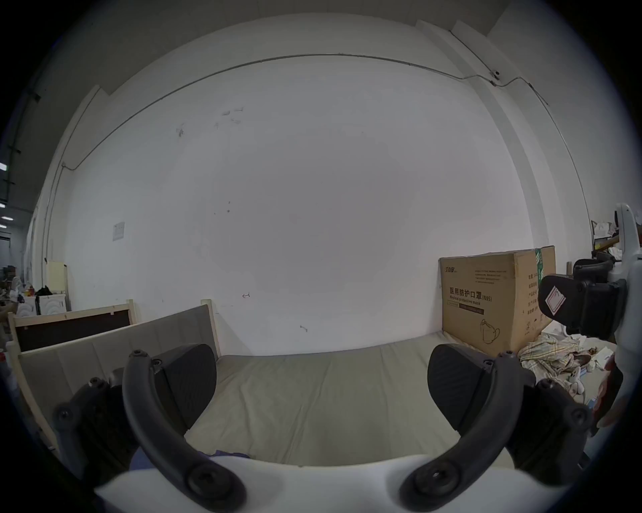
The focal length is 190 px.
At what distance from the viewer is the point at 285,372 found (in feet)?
2.725

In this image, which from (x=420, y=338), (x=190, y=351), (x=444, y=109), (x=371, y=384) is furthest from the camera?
(x=444, y=109)

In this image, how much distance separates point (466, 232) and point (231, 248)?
162.9 cm

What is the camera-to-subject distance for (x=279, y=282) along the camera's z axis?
109.2 cm

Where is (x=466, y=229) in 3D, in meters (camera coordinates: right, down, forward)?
(1.064, -0.202, 1.126)

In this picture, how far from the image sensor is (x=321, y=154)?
1134 millimetres

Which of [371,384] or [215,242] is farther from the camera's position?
[215,242]

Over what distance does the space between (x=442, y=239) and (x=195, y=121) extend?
2.203 m

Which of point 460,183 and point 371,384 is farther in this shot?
point 460,183

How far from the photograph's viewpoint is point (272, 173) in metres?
1.124

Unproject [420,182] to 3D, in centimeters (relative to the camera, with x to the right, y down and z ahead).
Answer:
(68.2, -51.7, 113.5)

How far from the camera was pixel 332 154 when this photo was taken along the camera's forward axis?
3.724ft

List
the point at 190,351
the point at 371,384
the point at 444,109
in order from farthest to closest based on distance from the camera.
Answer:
the point at 444,109 > the point at 371,384 > the point at 190,351

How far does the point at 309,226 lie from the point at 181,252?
912 mm

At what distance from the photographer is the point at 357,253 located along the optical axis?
1109 mm

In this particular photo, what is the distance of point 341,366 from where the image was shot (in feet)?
2.840

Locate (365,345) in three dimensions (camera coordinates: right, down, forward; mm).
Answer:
(275, 548, 1080)

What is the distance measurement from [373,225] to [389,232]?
11.0cm

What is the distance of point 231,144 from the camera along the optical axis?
3.717 feet

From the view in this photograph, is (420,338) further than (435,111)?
No

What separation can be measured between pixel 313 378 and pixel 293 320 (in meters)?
0.388

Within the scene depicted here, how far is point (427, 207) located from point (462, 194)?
0.385 metres

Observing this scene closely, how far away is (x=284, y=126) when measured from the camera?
114.3 cm
